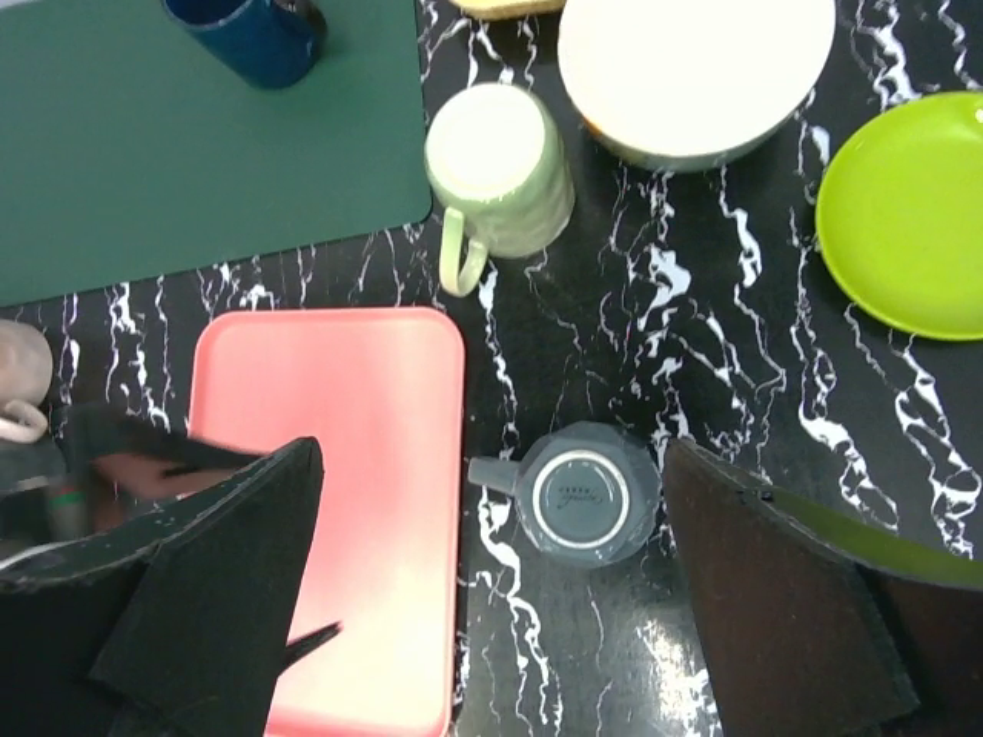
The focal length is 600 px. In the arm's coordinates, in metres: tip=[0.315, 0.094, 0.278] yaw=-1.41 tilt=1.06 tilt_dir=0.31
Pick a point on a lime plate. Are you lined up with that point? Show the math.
Lime plate: pixel (899, 208)
Spot straight below the gripper: (573, 464)
Offset right in the image ~ 0.193 m
Offset up in the image ~ 0.157 m
Image right, in the arm's axes = (cos(yaw), sin(yaw)) = (cos(-1.41), sin(-1.41)) = (0.160, -0.987)
Image up, in the arm's axes = (-sin(yaw), cos(yaw)) = (0.987, 0.160)
Move = offset right * image right + offset up * image up = 0.193 * (0.160, -0.987) + 0.157 * (0.987, 0.160) = (0.186, -0.165) m
New position = tip + move = (0.315, 0.094) + (0.186, -0.165) = (0.501, -0.071) m
Distance to move = sqrt(0.186**2 + (-0.165)**2) = 0.249 m
Lined up (within 0.02 m)? 0.249 >= 0.02, so no
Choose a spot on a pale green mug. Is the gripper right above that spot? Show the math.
Pale green mug: pixel (496, 160)
Spot straight below the gripper: (573, 464)
Offset right in the image ~ -0.043 m
Offset up in the image ~ 0.174 m
Image right, in the arm's axes = (cos(yaw), sin(yaw)) = (cos(-1.41), sin(-1.41)) = (0.160, -0.987)
Image up, in the arm's axes = (-sin(yaw), cos(yaw)) = (0.987, 0.160)
Move = offset right * image right + offset up * image up = -0.043 * (0.160, -0.987) + 0.174 * (0.987, 0.160) = (0.165, 0.070) m
New position = tip + move = (0.315, 0.094) + (0.165, 0.070) = (0.480, 0.164) m
Distance to move = sqrt(0.165**2 + 0.070**2) = 0.179 m
Lined up (within 0.02 m)? 0.179 >= 0.02, so no
